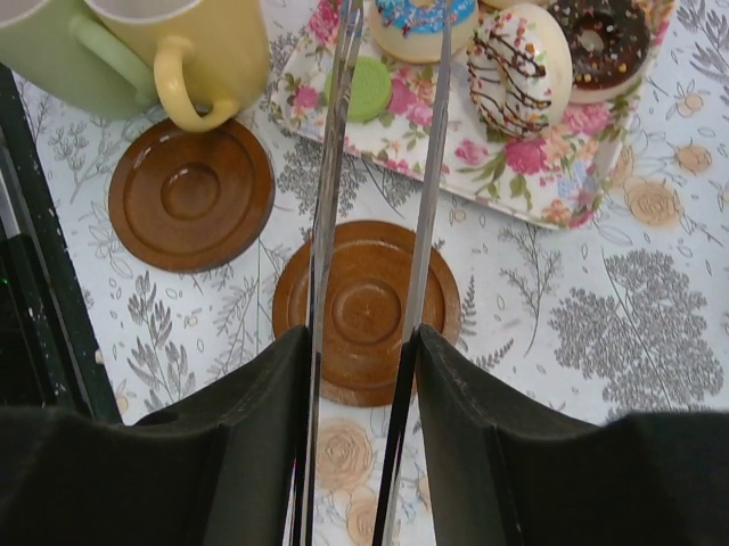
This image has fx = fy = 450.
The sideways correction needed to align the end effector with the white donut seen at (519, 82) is 0.08 meters right.
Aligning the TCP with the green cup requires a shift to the left.
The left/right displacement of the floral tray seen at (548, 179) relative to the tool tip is 0.11 meters right.
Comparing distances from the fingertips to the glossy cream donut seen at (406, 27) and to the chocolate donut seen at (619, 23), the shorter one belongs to the glossy cream donut.
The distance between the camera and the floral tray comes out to 0.27 meters.
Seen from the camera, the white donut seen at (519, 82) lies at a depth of 0.23 meters.
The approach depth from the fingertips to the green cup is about 0.16 meters.
